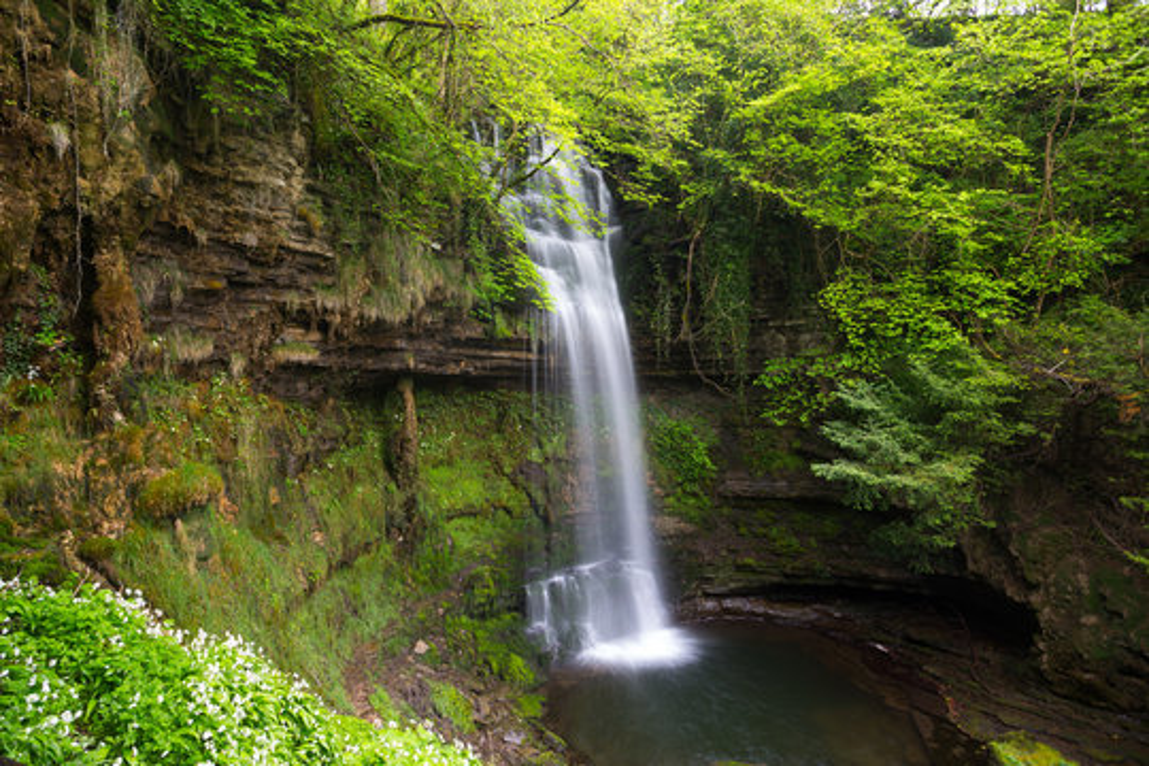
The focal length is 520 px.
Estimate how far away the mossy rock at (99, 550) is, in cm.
403.5
